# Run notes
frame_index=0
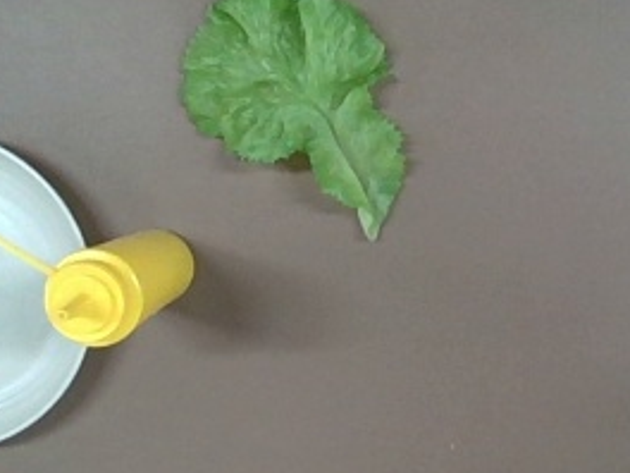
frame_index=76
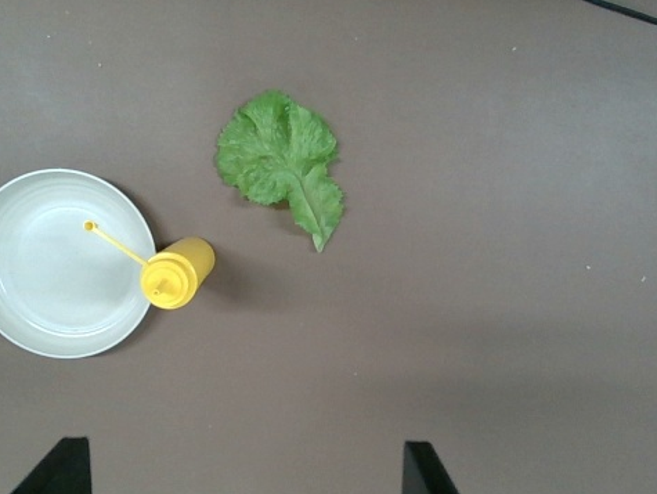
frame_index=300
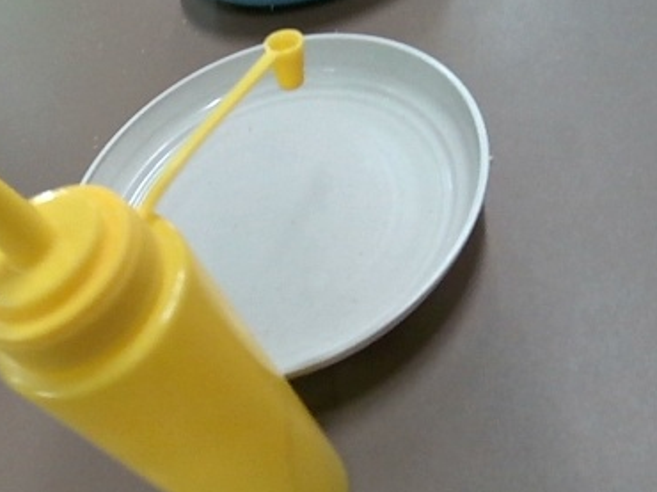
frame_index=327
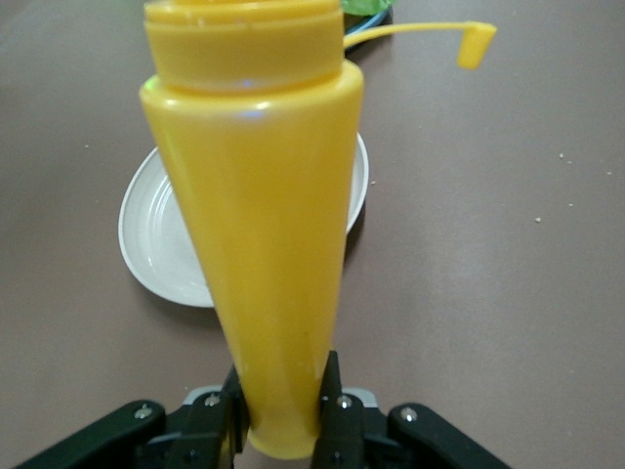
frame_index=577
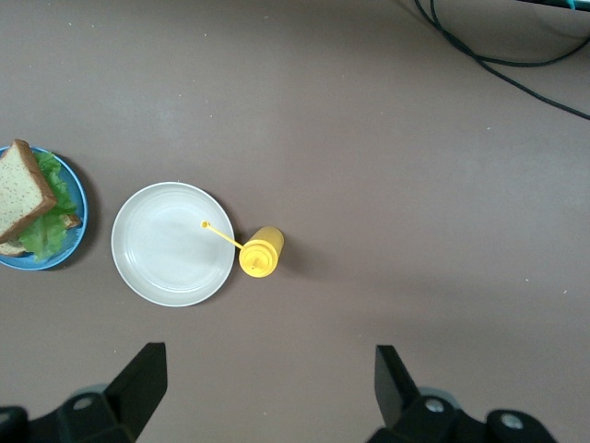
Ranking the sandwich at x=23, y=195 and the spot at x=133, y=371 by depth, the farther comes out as the sandwich at x=23, y=195.
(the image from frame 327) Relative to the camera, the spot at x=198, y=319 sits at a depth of 0.26 meters.
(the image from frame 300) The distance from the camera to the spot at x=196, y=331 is 0.13 meters.
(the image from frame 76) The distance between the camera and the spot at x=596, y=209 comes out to 0.61 meters.
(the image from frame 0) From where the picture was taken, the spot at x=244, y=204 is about 0.59 meters away.
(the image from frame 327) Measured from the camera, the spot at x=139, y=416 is 0.11 meters away.
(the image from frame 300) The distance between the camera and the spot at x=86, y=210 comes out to 0.13 meters.
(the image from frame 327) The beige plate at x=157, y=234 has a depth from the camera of 0.30 meters.
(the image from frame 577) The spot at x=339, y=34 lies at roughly 0.54 meters from the camera.
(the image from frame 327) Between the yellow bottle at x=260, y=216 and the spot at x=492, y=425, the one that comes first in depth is the yellow bottle at x=260, y=216.
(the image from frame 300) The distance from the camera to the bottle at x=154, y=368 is 0.13 meters.
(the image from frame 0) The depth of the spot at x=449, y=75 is 0.57 meters.
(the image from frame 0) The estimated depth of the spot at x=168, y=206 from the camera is 0.59 meters.
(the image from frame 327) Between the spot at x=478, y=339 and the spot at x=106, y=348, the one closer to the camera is the spot at x=478, y=339.
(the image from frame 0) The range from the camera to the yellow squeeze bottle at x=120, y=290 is 0.44 meters.
